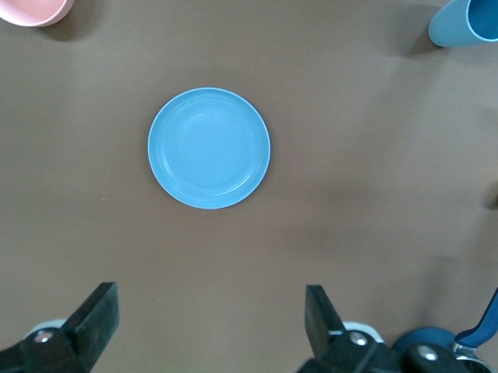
Q1. How far across, left or right, is the round mid-blue plate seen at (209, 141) from the jaws?
A1. 1 in to the left

Q2. How much reach is still needed along the approach axis to get level with the round mid-blue plate?
A2. 15 in

Q3. I want to point straight at the round mid-blue plate. In my camera view, up or down?
A3. up

